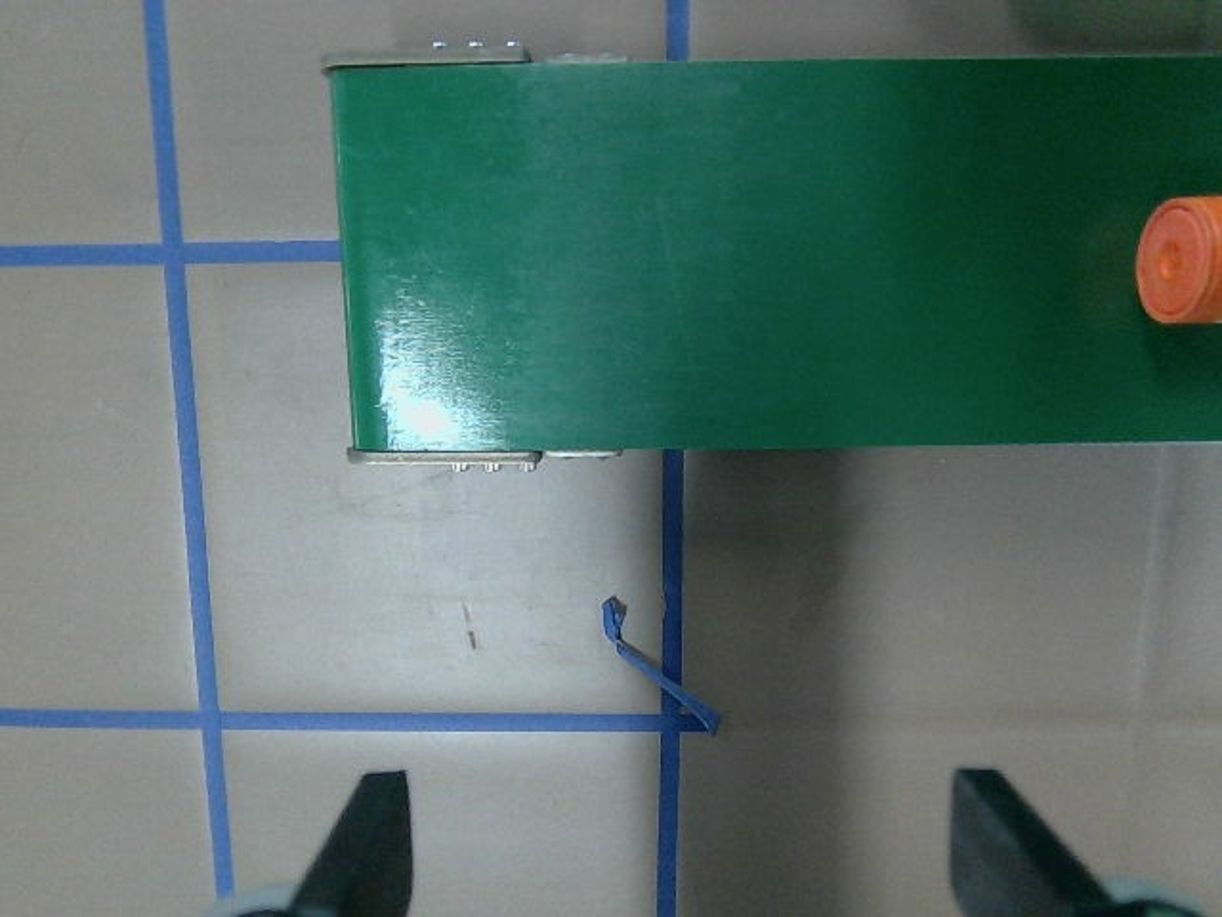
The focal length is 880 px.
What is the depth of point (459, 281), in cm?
35.1
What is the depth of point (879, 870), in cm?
47.1
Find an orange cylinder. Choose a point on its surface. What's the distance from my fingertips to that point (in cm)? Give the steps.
Where the fingertips would meet: pixel (684, 779), depth ≈ 16.0 cm
Orange cylinder: pixel (1180, 237), depth ≈ 32.5 cm
Forward = object depth - fingertip depth = 32.5 - 16.0 = 16.5 cm
Right of the fingertips ≈ 19.6 cm
Down from the fingertips ≈ -14.0 cm
Straight-line distance = √(forward² + right² + down²) = √(16.5² + 19.6² + (-14.0)²) = 29.2 cm
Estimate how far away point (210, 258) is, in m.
0.42
